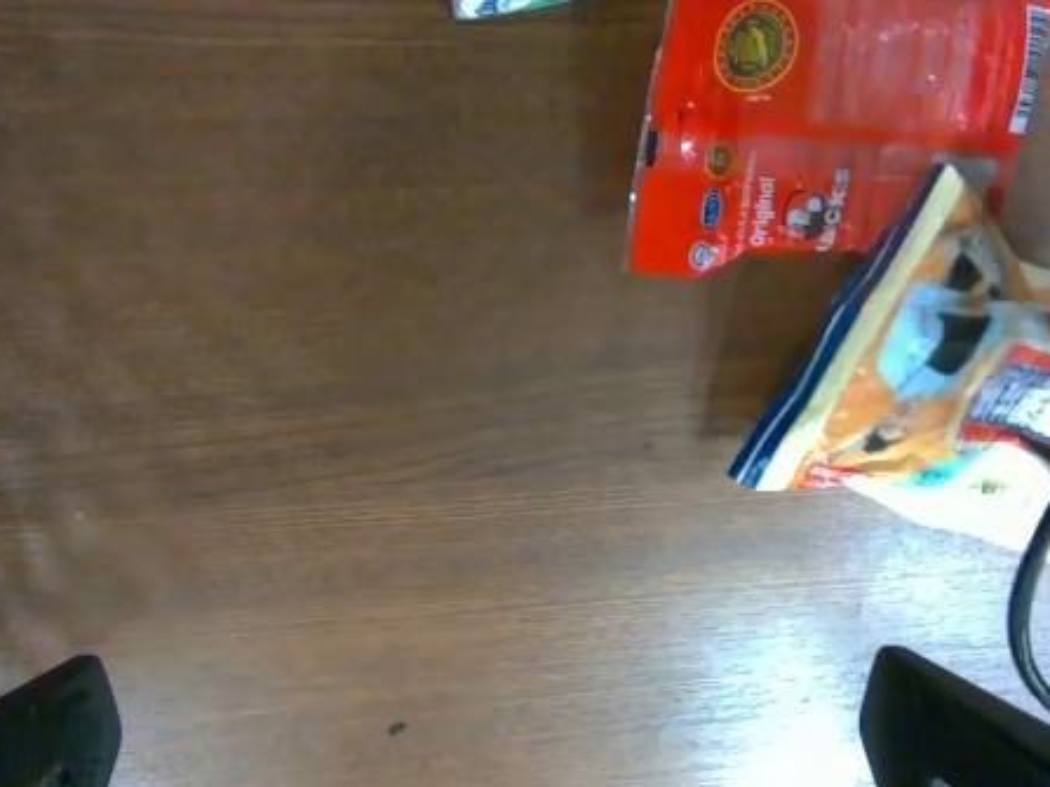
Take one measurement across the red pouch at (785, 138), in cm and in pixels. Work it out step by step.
Physical size ≈ 14.2 cm
Endpoints: (644, 138), (1020, 138)
Size in pixels = 1020 - 644 = 376 px
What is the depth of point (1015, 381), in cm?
28.0
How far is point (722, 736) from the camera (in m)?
0.368
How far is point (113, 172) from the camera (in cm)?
28.2
